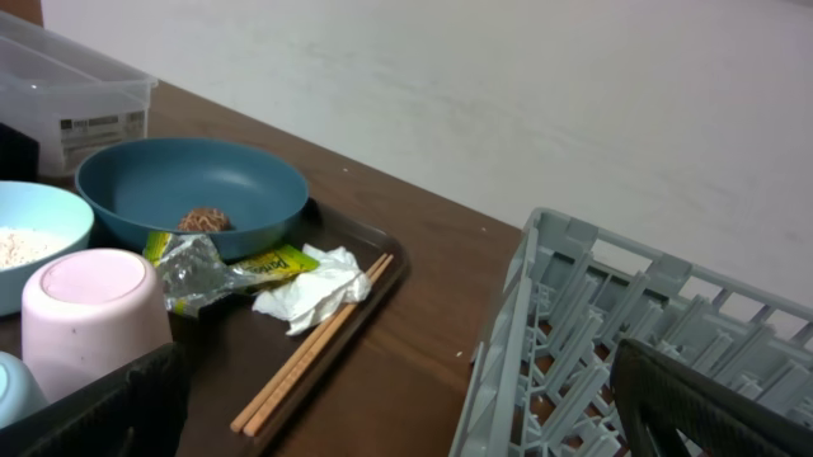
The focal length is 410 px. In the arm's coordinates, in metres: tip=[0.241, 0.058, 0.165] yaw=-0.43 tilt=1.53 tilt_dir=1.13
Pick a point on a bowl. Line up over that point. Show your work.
Bowl: at (147, 179)
Where the gripper would land: below the picture
Error right in the picture ≈ -0.244 m
Error up in the picture ≈ 0.334 m
Picture right, in the arm's axes = (cos(yaw), sin(yaw)) = (cos(-0.43), sin(-0.43)) = (0.909, -0.417)
Picture up, in the arm's axes = (-sin(yaw), cos(yaw)) = (0.417, 0.909)
Move = error right × picture right + error up × picture up = -0.244 × (0.909, -0.417) + 0.334 × (0.417, 0.909) = (-0.083, 0.405) m
Target = tip + move = (0.241, 0.058) + (-0.083, 0.405) = (0.158, 0.463) m
Length of the move = √((-0.083)² + 0.405²) = 0.413 m
Already lined up (within 0.02 m)? 0.413 ≥ 0.02, so no
